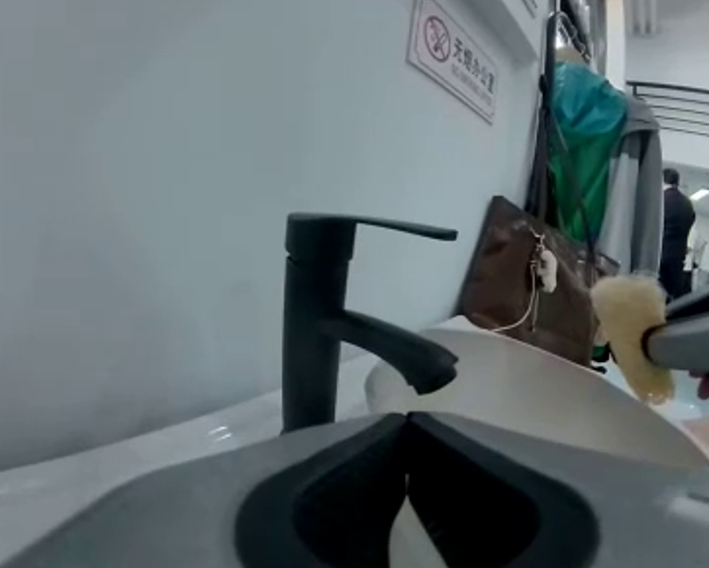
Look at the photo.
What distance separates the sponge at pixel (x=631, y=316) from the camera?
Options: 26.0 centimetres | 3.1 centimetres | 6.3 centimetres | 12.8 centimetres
12.8 centimetres
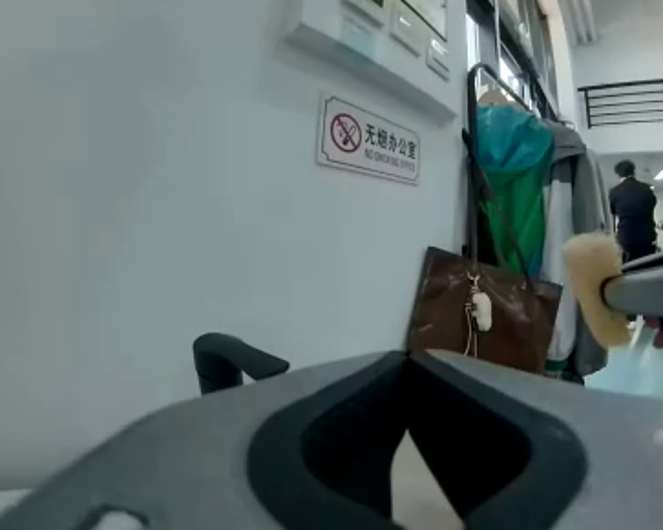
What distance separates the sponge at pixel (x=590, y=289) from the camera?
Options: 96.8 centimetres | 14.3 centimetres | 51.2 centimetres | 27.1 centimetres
14.3 centimetres
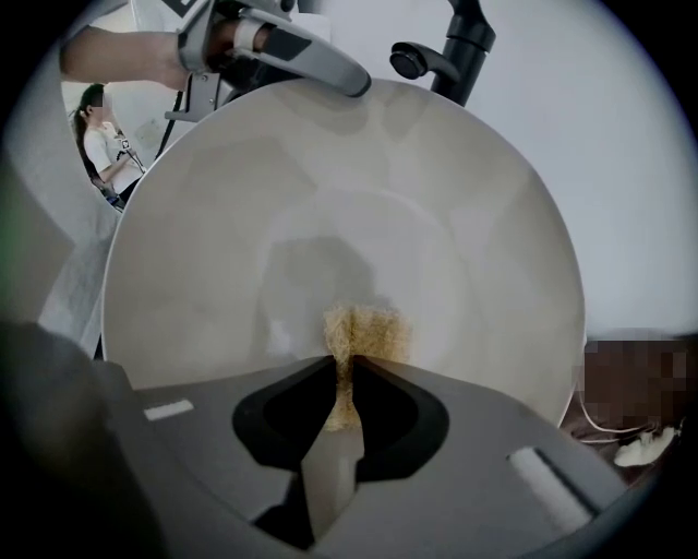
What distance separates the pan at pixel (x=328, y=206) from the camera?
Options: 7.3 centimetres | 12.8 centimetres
12.8 centimetres
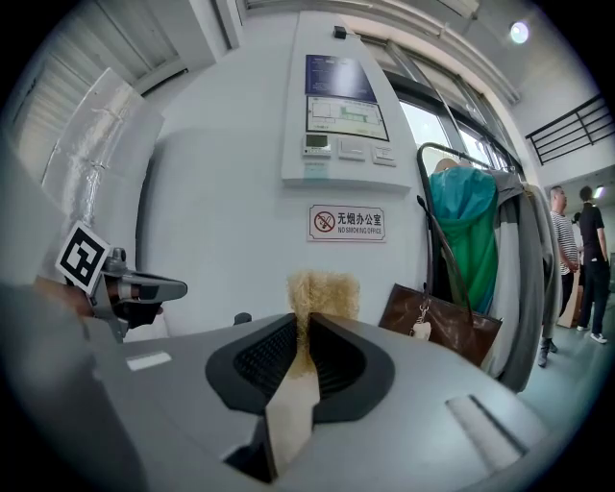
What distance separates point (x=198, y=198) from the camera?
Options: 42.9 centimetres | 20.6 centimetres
42.9 centimetres
